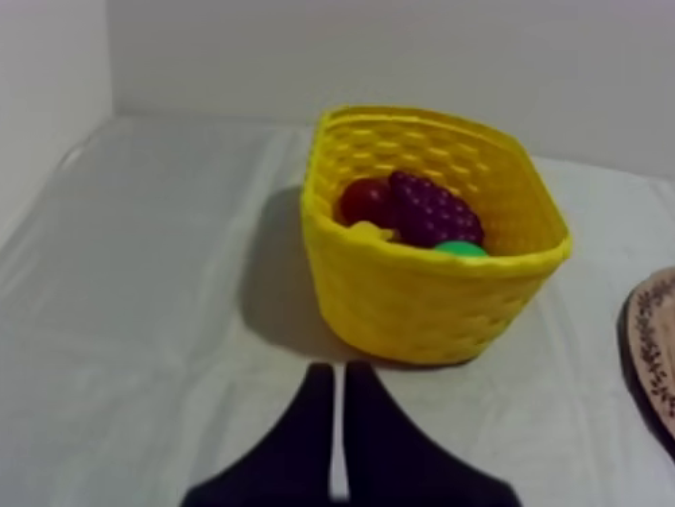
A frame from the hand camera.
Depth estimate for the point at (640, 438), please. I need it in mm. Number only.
322

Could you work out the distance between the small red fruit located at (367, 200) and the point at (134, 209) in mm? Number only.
247

